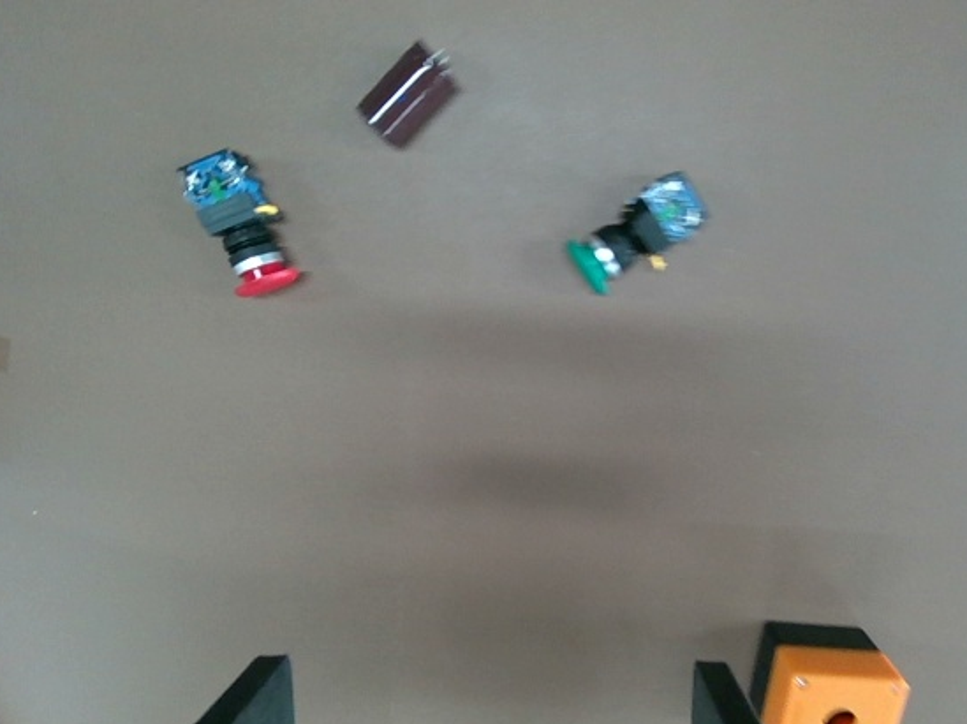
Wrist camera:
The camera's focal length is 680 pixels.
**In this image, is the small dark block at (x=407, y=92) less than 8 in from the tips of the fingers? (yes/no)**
No.

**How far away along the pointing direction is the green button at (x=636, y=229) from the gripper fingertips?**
24.9 cm.

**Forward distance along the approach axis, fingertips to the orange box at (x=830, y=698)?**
26.5 cm.

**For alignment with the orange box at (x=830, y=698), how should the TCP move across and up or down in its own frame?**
Right 20.3 cm and down 15.2 cm.

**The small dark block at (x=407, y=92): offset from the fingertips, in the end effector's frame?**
Left 6.2 cm, up 21.8 cm and forward 23.8 cm.

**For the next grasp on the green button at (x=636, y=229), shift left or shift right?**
Right.

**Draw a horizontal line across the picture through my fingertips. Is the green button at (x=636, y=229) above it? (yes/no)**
Yes.

